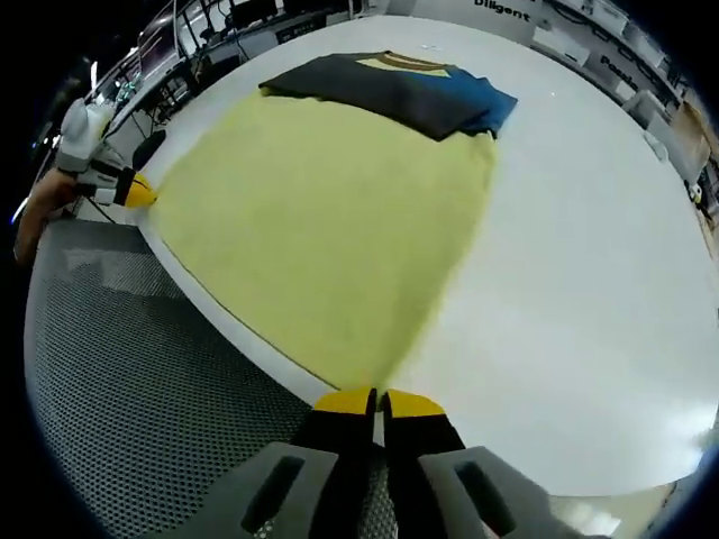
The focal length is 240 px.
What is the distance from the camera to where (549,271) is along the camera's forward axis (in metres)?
0.138

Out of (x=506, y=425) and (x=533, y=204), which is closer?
(x=506, y=425)

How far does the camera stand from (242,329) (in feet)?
0.467

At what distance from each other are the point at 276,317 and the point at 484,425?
0.480 ft

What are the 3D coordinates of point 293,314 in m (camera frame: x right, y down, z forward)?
(-0.049, 0.021, 0.141)

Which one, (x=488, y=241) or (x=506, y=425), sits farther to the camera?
(x=488, y=241)

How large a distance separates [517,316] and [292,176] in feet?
0.653

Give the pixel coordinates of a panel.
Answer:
(502,9)

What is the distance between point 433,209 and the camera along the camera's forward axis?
0.157 metres

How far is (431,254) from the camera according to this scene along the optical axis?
14.7 centimetres

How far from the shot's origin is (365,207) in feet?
0.529

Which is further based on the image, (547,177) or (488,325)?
(547,177)

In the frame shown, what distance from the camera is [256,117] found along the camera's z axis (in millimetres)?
221

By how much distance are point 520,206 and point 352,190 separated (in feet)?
0.440

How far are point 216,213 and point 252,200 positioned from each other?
40mm

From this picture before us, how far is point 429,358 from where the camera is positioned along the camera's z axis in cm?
12.7

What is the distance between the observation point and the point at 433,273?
0.143 m

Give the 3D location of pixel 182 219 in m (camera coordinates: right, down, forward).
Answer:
(-0.194, -0.063, 0.179)
